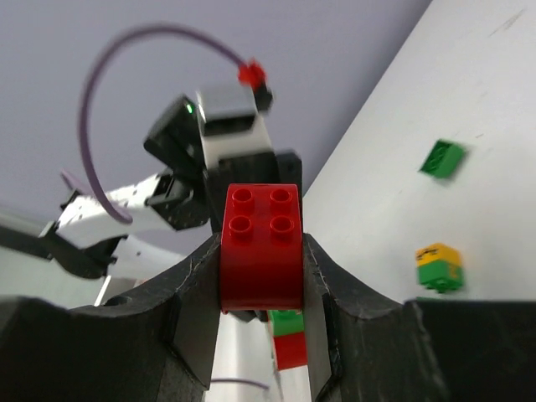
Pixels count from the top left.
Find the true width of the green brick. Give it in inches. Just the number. 1.5
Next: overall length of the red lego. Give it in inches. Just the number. 2.1
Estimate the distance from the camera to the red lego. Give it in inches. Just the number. 5.0
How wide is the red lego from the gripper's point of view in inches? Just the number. 1.2
